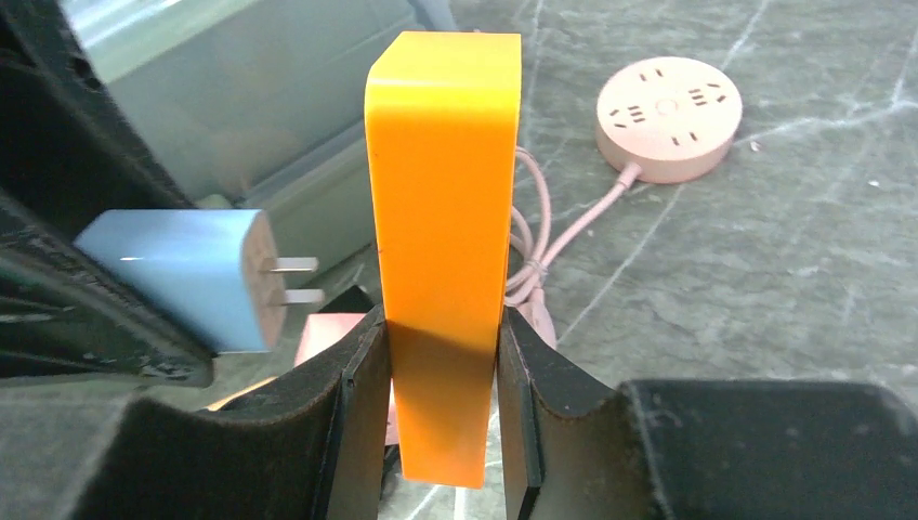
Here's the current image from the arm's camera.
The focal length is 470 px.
Q1. Report the vector from the camera to the orange socket strip as three numbers in cm, with axes x right, y down, z forward.
A1. -0.5, -2.0, 9.9

Q2. x, y, z in cm of the round pink socket relative to the camera (x right, y down, z forward)?
A2. 14.7, -10.2, 34.0

